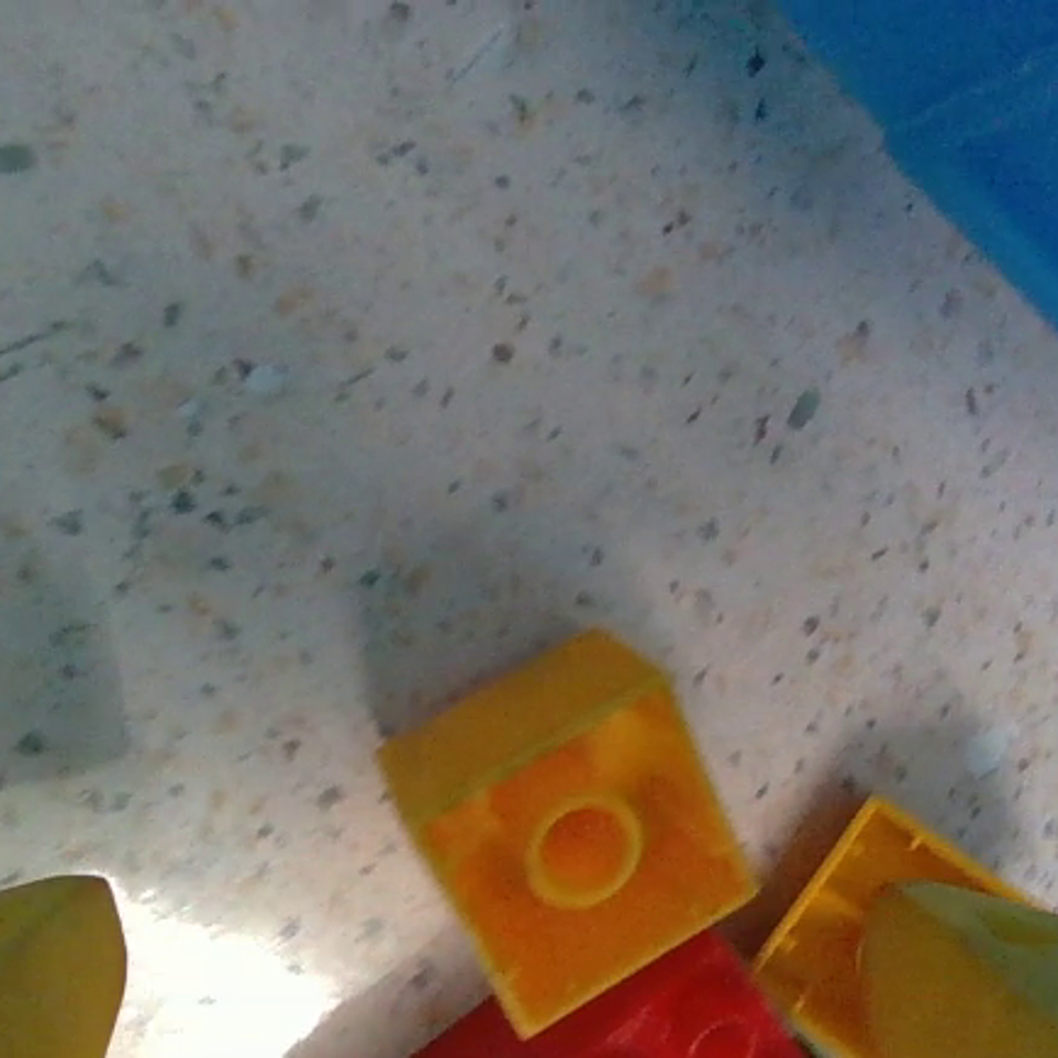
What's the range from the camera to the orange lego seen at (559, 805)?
The orange lego seen at (559, 805) sits about 10.3 centimetres away.

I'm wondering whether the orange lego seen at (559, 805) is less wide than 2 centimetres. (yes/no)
no

